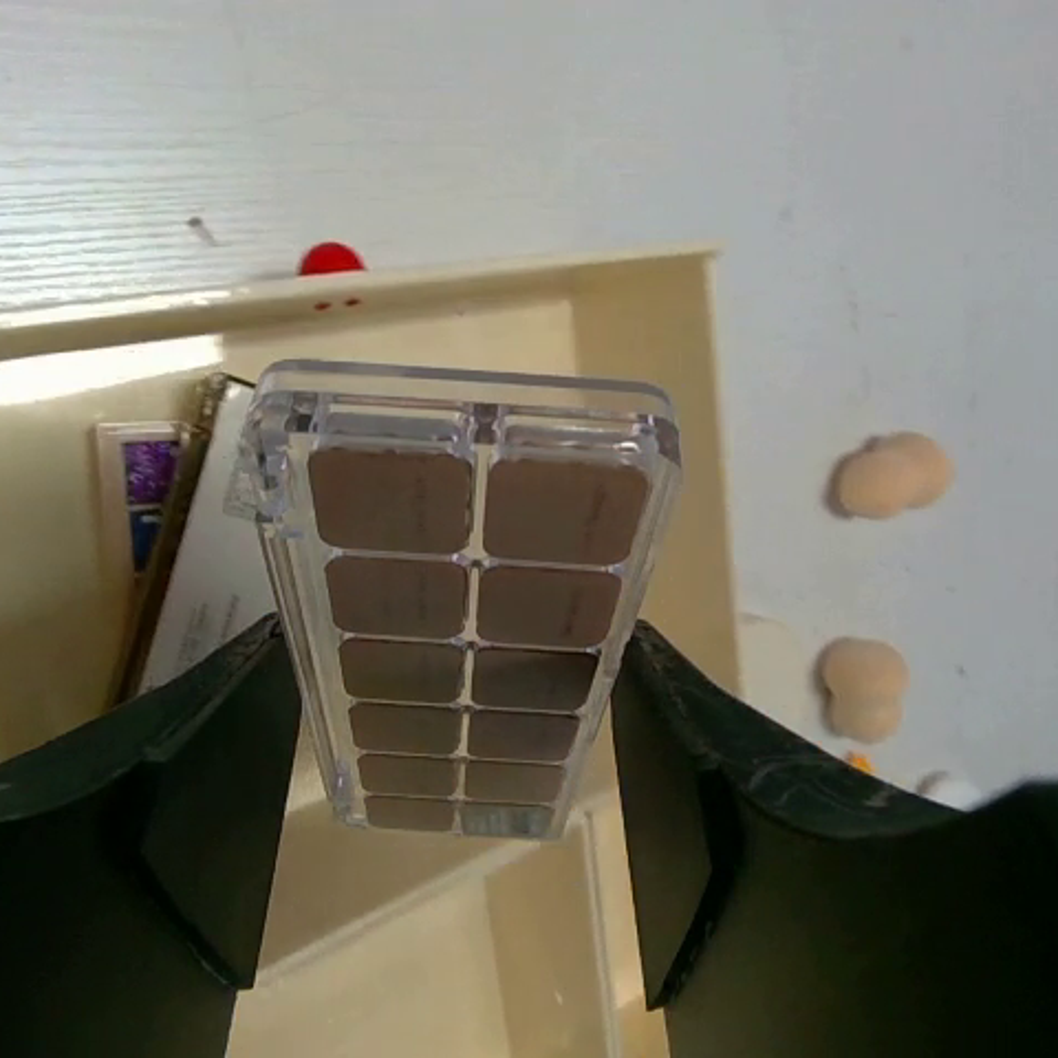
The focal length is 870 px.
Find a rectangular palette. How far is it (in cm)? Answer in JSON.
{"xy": [463, 523], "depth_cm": 10.4}
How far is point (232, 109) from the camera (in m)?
0.25
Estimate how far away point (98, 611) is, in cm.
24.7
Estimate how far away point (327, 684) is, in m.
0.13
